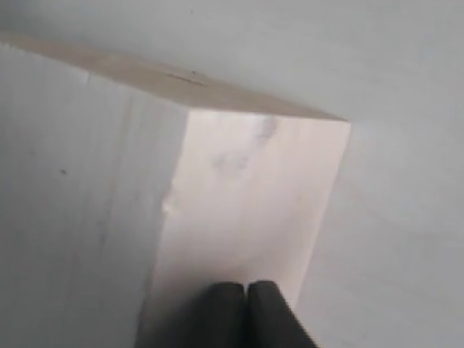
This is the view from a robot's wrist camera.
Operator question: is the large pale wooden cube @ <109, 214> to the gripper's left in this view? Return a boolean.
true
